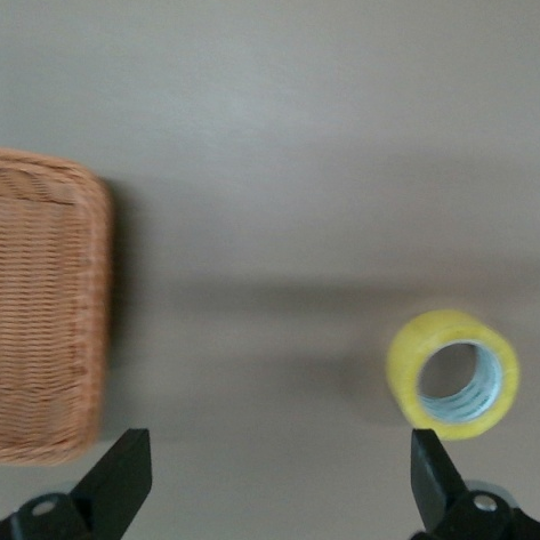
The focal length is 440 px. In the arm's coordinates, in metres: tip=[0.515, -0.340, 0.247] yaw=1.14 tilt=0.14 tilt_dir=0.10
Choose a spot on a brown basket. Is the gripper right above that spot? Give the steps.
Brown basket: pixel (25, 217)
Spot straight below the gripper: (278, 284)
Offset right in the picture ≈ -0.210 m
Offset up in the picture ≈ 0.067 m
Picture right, in the arm's axes = (cos(yaw), sin(yaw)) = (cos(1.14), sin(1.14)) = (0.418, 0.909)
Picture up, in the arm's axes = (-sin(yaw), cos(yaw)) = (-0.909, 0.418)
Move = offset right × picture right + offset up × picture up = -0.210 × (0.418, 0.909) + 0.067 × (-0.909, 0.418) = (-0.149, -0.163) m
New position = tip + move = (0.515, -0.340) + (-0.149, -0.163) = (0.366, -0.503) m
Distance to move = √((-0.149)² + (-0.163)²) = 0.221 m
Lined up (within 0.02 m)? 0.221 ≥ 0.02, so no
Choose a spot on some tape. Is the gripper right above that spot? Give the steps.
Tape: pixel (461, 414)
Spot straight below the gripper: (278, 284)
Offset right in the picture ≈ 0.163 m
Offset up in the picture ≈ -0.122 m
Picture right, in the arm's axes = (cos(yaw), sin(yaw)) = (cos(1.14), sin(1.14)) = (0.418, 0.909)
Picture up, in the arm's axes = (-sin(yaw), cos(yaw)) = (-0.909, 0.418)
Move = offset right × picture right + offset up × picture up = 0.163 × (0.418, 0.909) + (-0.122) × (-0.909, 0.418) = (0.179, 0.097) m
New position = tip + move = (0.515, -0.340) + (0.179, 0.097) = (0.694, -0.243) m
Distance to move = √(0.179² + 0.097²) = 0.204 m
Lined up (within 0.02 m)? 0.204 ≥ 0.02, so no
